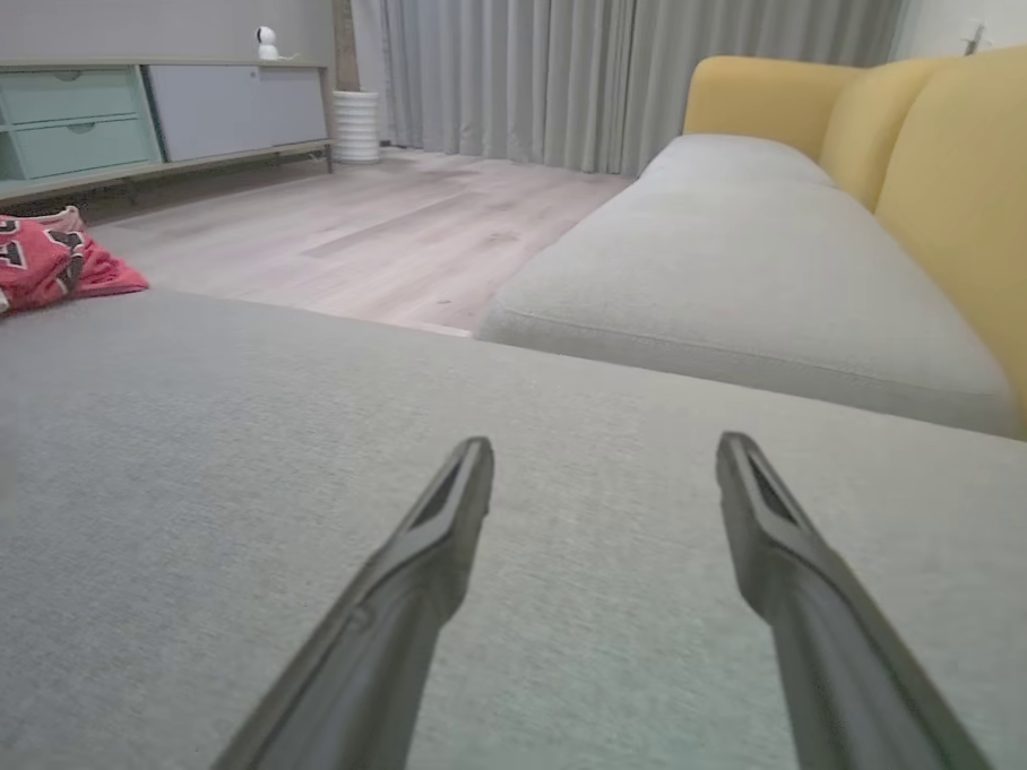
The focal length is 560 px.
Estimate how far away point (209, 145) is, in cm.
213.4
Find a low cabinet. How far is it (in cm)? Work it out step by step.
Position in the image: (122, 115)
Opposite edges: (137, 61), (151, 174)
Size in the image = √((151 − 137)² + (174 − 61)²) = 114 px
Physical size ≈ 36.6 cm
Distance = focal length × physical size / size in the image = 560 × 36.6 / 114 = 179.8 cm
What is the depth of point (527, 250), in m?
1.931
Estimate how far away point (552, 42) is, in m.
3.322
